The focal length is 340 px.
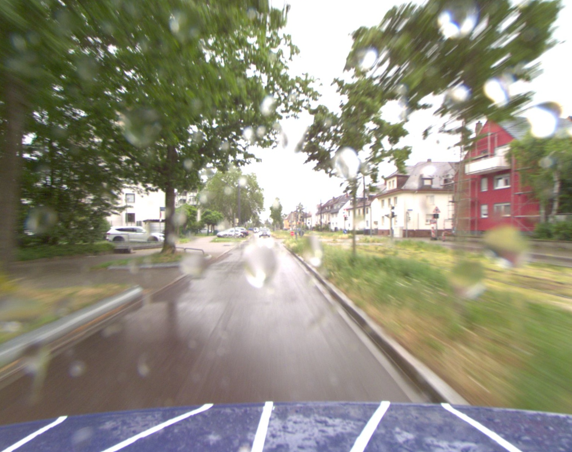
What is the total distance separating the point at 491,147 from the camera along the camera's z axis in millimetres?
35029

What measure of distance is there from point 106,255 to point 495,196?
34.5 meters

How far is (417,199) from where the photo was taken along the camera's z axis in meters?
50.3

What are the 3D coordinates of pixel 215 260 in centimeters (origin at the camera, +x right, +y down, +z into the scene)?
(-386, 183, 1825)

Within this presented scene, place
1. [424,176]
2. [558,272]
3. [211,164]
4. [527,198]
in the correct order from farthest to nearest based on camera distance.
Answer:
[424,176], [527,198], [211,164], [558,272]

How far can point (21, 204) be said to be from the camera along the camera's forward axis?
14.1 meters

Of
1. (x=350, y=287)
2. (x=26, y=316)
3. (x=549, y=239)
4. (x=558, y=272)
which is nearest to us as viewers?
(x=26, y=316)

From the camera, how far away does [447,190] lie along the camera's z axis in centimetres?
5053

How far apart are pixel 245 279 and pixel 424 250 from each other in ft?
51.7

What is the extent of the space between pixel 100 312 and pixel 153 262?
817cm

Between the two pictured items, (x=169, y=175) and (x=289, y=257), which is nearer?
(x=169, y=175)

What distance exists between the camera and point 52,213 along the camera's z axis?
14.6m

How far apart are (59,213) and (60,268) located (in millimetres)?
4039

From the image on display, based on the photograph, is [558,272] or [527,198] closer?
[558,272]

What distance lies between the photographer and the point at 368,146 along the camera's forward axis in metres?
11.3

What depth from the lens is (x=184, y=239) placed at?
126 ft

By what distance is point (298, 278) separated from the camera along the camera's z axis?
36.8ft

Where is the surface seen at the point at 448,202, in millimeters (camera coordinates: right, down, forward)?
(23246, -3346, 51140)

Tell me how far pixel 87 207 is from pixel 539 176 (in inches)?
1085

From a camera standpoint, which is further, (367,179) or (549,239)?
(549,239)

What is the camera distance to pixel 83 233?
17997 millimetres

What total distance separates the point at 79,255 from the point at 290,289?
1291 centimetres

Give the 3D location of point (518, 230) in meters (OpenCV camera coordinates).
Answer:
(20.66, 0.42, 32.01)
